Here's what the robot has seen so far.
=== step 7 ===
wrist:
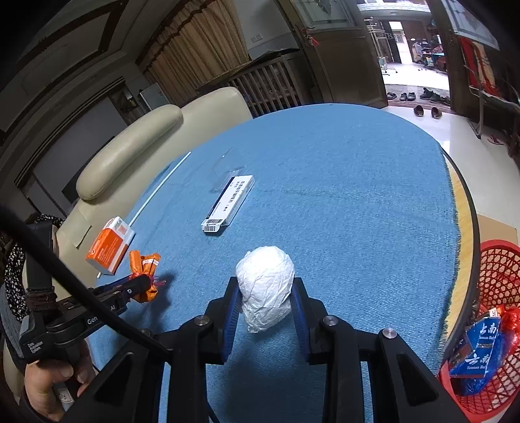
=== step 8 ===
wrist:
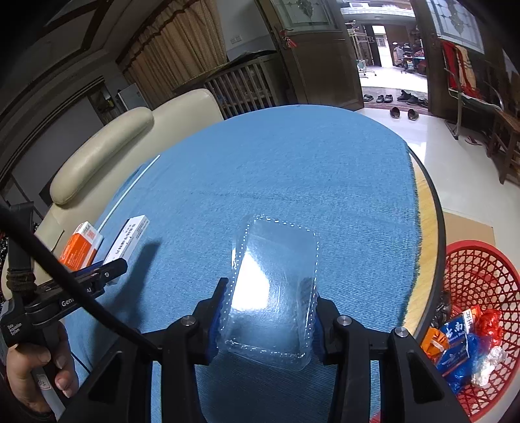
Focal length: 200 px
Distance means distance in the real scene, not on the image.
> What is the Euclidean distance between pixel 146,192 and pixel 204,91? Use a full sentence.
The real-world distance between pixel 146,192 and pixel 204,91 is approximately 718 millimetres.
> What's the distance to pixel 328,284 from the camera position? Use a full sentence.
In camera coordinates, pixel 328,284 has a depth of 161 millimetres.
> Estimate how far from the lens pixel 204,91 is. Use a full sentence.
Pixel 204,91 is at a depth of 827 millimetres.
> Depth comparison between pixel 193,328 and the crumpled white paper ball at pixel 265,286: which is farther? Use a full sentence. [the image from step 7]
Between pixel 193,328 and the crumpled white paper ball at pixel 265,286, the more distant from the lens is the crumpled white paper ball at pixel 265,286.
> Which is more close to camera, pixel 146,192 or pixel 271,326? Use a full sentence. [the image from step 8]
Comparing how far pixel 146,192 and pixel 271,326 are from the camera, the nearer is pixel 271,326.
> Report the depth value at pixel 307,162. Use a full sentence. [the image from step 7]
The distance from the camera to pixel 307,162 comes out to 328 millimetres.
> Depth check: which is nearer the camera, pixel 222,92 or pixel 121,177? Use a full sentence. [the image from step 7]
Between pixel 222,92 and pixel 121,177, the one more in the foreground is pixel 121,177.
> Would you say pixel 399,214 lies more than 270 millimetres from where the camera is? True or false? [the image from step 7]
False.
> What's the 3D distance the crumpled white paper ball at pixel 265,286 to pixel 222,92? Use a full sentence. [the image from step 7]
distance from the crumpled white paper ball at pixel 265,286 to pixel 222,92 is roughly 1023 millimetres
